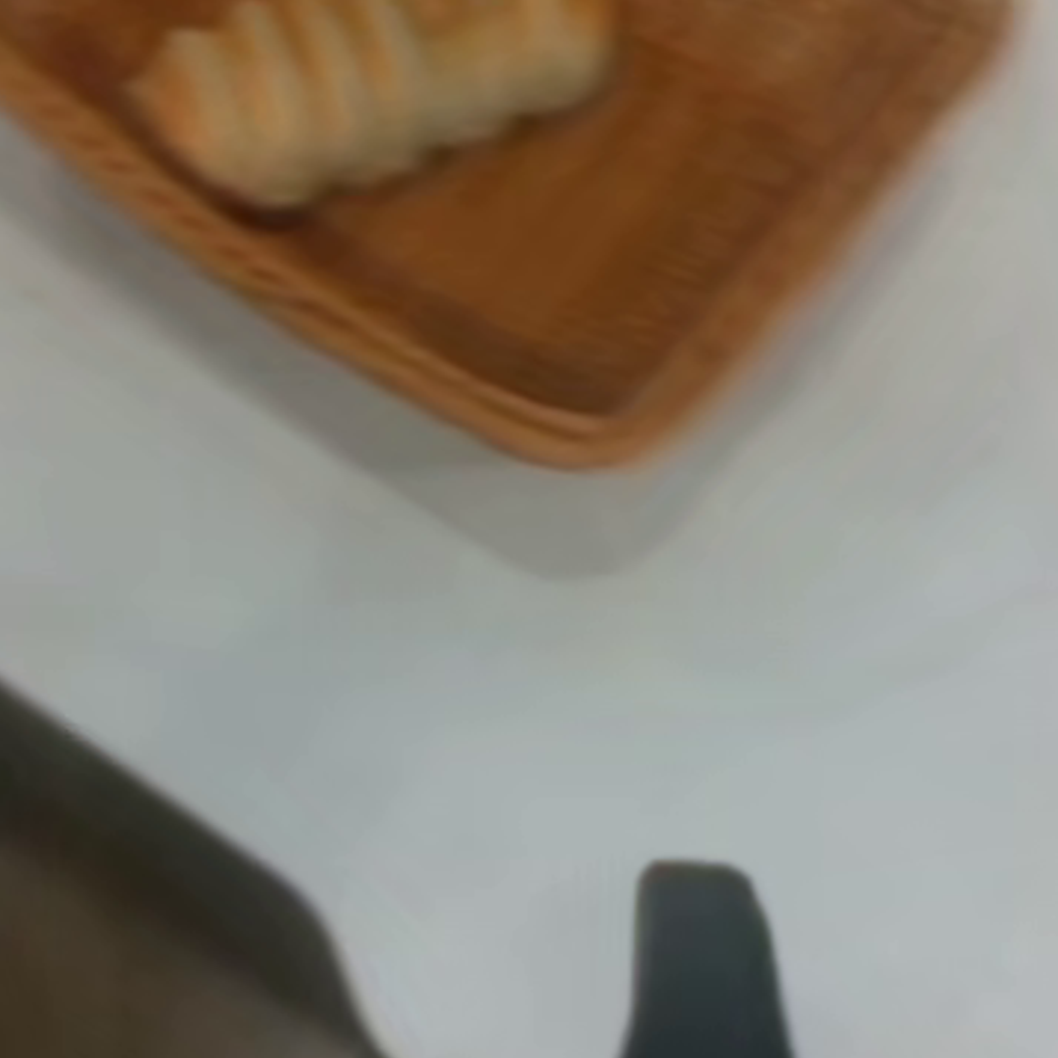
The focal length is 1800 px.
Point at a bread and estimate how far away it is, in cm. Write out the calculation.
Pixel: (330, 84)
Edges: (157, 135), (611, 1)
Size in the image = √((611 − 157)² + (135 − 1)²) = 473 px
True size ≈ 14.2 cm
Distance = focal length × true size ÷ size in the image = 1800 × 14.2 ÷ 473 = 54.0 cm
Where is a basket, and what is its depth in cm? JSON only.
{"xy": [558, 283], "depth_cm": 55.2}
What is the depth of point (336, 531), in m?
0.545
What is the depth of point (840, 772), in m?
0.520
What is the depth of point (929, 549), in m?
0.540
